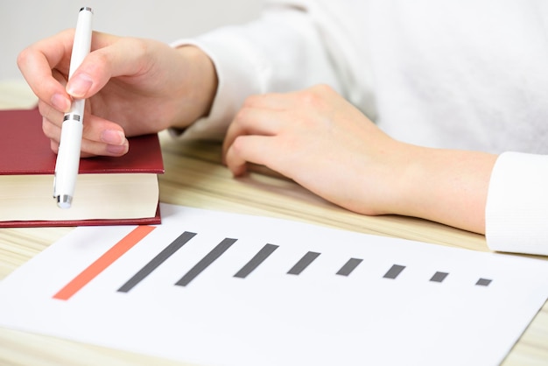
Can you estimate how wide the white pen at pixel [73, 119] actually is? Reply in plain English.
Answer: Maybe 13 millimetres.
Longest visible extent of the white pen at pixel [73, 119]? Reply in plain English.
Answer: That's around 132 millimetres.
